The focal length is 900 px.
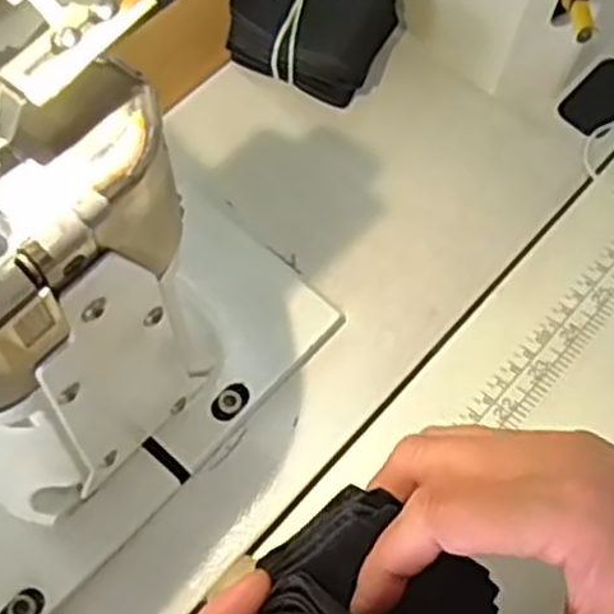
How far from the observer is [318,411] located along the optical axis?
392 millimetres

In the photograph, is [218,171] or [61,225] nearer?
[61,225]

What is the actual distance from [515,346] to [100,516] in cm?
19.3

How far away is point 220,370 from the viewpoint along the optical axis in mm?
386

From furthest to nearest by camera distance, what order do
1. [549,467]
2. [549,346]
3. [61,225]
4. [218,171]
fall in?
[218,171], [549,346], [549,467], [61,225]

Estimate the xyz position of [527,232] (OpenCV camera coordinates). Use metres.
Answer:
(0.108, -0.036, 0.435)

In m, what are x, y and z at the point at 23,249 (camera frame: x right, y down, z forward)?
(-0.069, -0.014, 0.224)

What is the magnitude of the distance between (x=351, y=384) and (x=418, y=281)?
0.062 m

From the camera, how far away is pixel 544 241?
42.8 centimetres

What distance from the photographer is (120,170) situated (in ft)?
0.764

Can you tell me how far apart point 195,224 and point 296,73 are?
0.093 metres

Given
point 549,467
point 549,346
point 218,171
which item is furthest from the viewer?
point 218,171

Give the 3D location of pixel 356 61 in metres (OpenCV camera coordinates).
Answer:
(0.024, -0.118, 0.433)

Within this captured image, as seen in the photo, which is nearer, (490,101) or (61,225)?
(61,225)

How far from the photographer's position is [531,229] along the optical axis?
437mm

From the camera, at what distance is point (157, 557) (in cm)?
36.2

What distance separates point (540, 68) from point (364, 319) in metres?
0.173

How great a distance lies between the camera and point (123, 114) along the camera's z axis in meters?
0.240

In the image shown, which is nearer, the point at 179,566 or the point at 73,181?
the point at 73,181

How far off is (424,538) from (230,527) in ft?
0.431

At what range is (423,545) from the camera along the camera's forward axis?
0.852ft

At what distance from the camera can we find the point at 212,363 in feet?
1.253

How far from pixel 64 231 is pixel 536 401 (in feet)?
0.777
